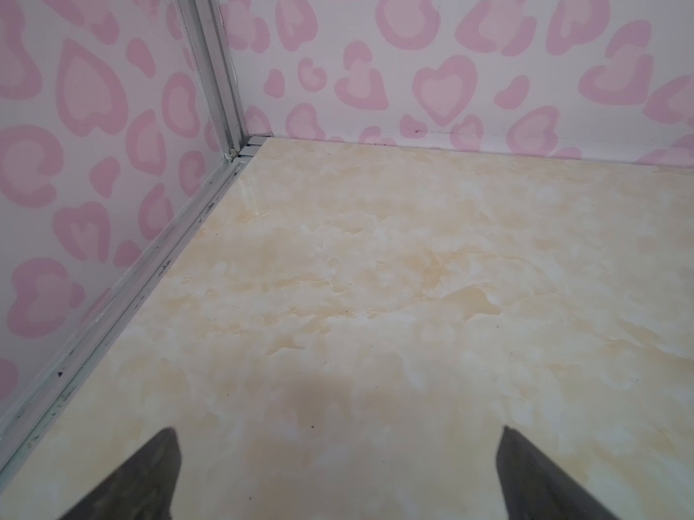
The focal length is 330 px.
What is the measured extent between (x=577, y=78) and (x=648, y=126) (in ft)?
0.33

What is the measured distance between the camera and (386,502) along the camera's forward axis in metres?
0.18

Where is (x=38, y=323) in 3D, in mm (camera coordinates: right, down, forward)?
(-265, 51, 274)

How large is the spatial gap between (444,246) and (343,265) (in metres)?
0.09

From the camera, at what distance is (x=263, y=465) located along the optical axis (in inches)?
7.47

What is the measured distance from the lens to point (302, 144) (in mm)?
439

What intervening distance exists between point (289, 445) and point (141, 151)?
1.078 ft

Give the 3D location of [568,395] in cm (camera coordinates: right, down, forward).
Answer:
(14.0, 8.0, 21.2)

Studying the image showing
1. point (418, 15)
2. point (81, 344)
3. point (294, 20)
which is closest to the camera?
point (81, 344)

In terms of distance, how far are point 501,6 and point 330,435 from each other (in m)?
0.41

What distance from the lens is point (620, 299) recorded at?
10.21 inches

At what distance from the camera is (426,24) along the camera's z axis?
0.36 metres

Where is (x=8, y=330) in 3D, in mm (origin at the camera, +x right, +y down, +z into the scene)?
(-269, 52, 253)

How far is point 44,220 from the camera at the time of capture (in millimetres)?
270

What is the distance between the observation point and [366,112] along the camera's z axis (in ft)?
1.46

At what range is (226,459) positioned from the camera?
0.19 meters

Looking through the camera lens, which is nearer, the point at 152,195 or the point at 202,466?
the point at 202,466

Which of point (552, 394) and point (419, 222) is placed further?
point (419, 222)

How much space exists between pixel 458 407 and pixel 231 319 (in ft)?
0.57

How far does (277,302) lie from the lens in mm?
267

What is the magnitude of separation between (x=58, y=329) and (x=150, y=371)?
137 mm

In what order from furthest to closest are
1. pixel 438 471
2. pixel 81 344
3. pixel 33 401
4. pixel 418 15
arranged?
pixel 418 15 > pixel 81 344 > pixel 33 401 > pixel 438 471

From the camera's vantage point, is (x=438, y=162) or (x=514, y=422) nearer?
(x=514, y=422)
